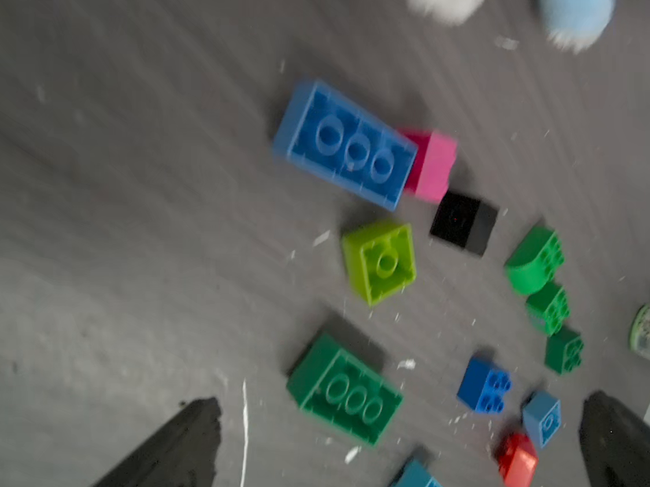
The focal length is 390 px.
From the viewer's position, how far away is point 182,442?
10.0cm

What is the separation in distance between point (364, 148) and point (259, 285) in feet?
0.259

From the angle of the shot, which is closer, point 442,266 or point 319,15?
point 319,15

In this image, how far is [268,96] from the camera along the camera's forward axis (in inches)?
6.77

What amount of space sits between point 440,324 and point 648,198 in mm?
353

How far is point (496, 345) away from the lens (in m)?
0.312

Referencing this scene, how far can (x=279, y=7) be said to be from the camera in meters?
0.163

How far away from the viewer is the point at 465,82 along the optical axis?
8.73 inches

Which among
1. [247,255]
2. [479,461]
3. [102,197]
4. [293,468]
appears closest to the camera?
[102,197]

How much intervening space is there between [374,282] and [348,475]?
130 mm

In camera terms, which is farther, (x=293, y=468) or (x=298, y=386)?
(x=293, y=468)

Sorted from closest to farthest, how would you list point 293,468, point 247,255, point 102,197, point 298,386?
point 102,197 < point 247,255 < point 298,386 < point 293,468

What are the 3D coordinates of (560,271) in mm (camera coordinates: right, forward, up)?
(223, 338, -26)

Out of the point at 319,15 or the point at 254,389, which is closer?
the point at 319,15

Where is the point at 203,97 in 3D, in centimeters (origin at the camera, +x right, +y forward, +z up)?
(-4.7, 16.1, 5.5)

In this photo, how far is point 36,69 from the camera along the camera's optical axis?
0.139 meters

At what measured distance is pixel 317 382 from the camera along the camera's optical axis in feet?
0.661

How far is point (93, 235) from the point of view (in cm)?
16.0

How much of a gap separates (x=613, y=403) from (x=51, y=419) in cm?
18.8

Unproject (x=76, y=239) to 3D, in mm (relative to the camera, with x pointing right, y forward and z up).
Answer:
(-86, 158, 3)

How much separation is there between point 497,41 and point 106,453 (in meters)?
0.284

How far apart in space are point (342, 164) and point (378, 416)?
0.143 meters

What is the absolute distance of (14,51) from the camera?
0.135 m
